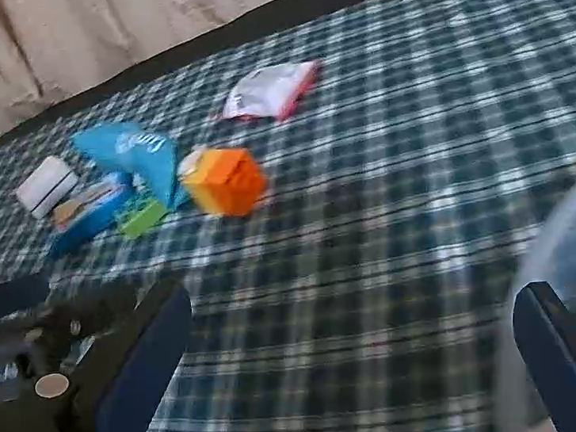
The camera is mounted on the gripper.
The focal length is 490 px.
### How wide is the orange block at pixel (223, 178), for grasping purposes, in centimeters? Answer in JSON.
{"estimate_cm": 5.6}

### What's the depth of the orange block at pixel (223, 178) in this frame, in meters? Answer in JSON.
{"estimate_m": 0.296}

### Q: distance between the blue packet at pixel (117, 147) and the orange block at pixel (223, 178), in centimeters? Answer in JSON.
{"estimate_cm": 9.9}

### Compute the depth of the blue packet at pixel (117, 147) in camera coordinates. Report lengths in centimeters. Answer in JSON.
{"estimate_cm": 32.9}

